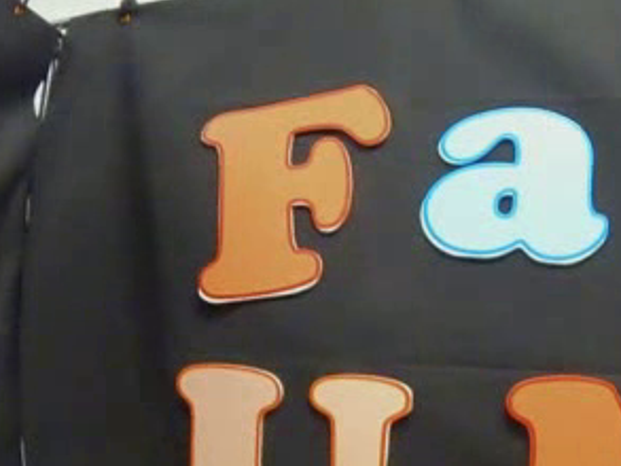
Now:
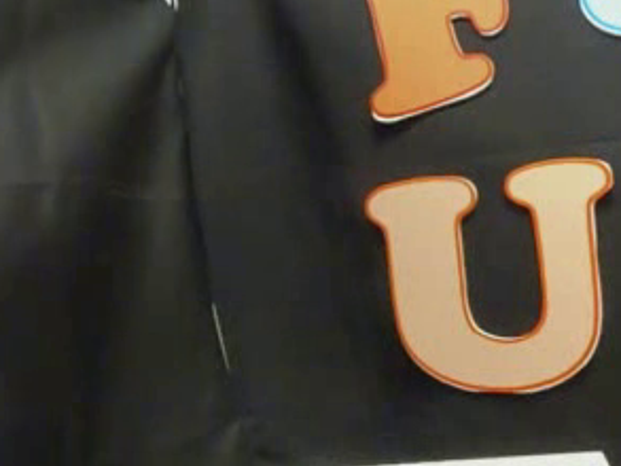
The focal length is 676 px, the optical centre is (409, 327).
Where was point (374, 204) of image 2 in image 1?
[185, 381]
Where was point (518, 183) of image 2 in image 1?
[322, 391]
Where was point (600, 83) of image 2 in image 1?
[421, 301]
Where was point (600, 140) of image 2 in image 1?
[409, 361]
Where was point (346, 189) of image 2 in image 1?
[163, 358]
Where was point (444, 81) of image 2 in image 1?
[272, 272]
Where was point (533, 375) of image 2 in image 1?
out of view
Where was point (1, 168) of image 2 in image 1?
out of view
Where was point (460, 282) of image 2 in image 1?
out of view
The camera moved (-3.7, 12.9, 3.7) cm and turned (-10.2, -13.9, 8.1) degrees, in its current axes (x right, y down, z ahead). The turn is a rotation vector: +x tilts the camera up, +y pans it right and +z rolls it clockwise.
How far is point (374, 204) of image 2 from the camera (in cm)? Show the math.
Match in image 1: (185, 381)
Lens distortion: too large to triangulate
Depth by eye ≈ 91.9 cm
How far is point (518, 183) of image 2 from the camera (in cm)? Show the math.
Match in image 1: (322, 391)
Lens distortion: too large to triangulate
Depth by eye ≈ 79.3 cm
